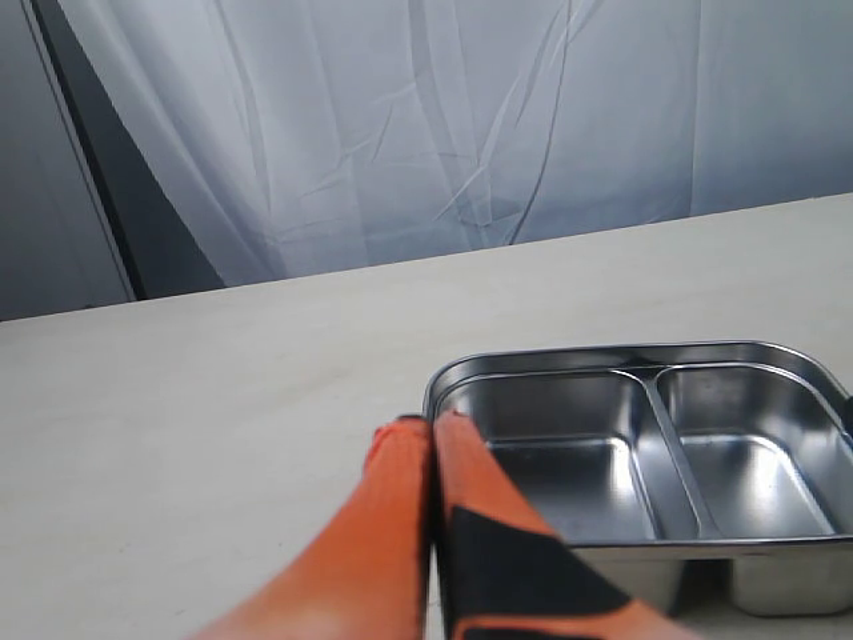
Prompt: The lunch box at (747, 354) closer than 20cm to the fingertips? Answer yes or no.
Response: No

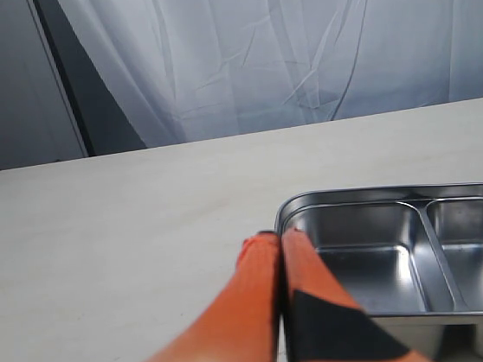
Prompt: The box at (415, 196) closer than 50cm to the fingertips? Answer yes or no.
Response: Yes

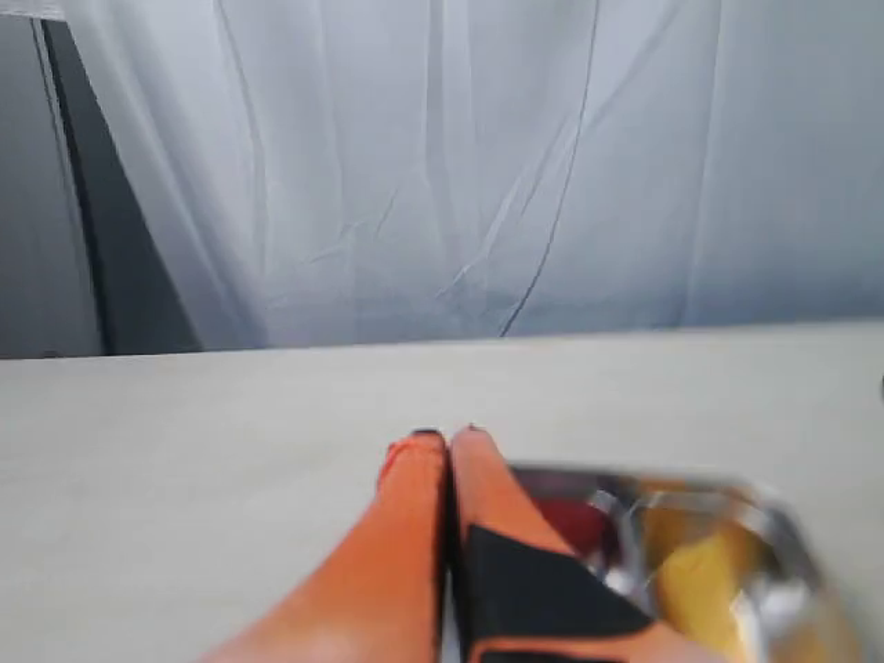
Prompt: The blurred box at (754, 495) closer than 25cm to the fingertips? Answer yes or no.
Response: No

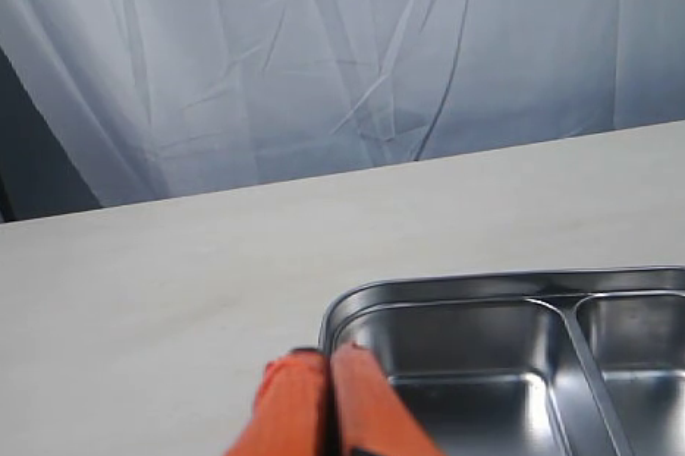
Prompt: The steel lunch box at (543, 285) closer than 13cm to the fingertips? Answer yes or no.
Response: No

